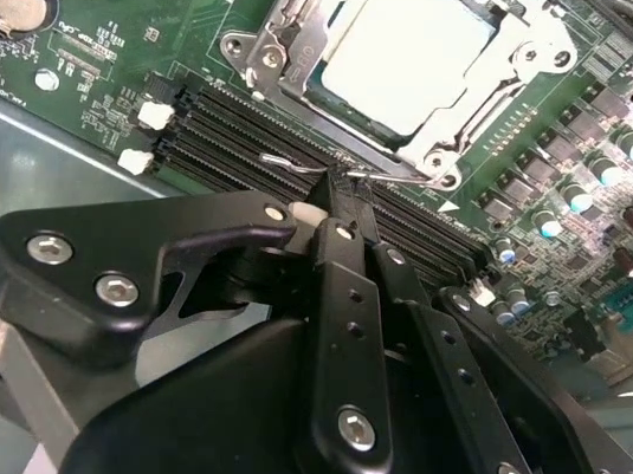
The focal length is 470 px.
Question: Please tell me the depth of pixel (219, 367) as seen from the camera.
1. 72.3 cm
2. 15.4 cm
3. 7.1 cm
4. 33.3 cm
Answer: 3

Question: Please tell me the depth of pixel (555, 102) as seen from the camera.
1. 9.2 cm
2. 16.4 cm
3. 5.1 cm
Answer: 2

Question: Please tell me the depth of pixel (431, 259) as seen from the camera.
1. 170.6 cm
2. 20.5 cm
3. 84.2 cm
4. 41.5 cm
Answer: 2

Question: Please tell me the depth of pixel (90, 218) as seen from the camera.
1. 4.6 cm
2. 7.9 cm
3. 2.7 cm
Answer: 2

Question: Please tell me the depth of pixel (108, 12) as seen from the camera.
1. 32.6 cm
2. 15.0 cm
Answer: 2

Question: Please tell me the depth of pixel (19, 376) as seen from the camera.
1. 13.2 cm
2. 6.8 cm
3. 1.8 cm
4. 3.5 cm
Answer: 2

